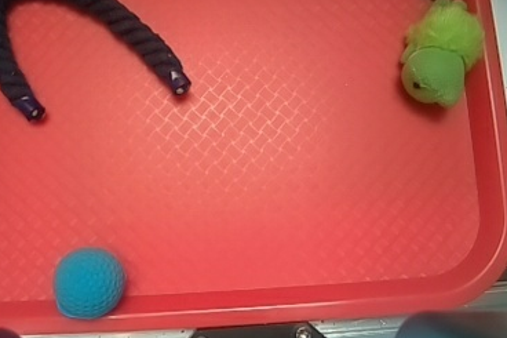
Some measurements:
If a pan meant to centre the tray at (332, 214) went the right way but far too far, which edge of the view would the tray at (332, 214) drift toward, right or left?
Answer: Left
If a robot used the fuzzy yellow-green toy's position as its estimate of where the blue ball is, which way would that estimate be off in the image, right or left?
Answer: Right
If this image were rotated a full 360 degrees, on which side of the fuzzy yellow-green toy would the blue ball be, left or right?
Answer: Left
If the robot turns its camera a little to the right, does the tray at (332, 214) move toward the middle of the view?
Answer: Yes
